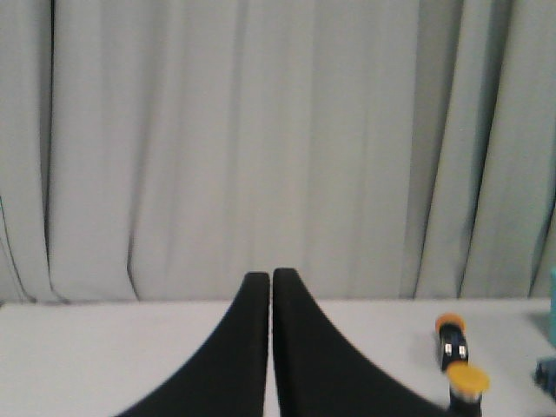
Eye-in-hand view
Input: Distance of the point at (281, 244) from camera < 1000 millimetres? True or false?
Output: true
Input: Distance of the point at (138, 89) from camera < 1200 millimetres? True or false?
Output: true
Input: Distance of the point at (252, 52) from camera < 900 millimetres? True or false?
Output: true
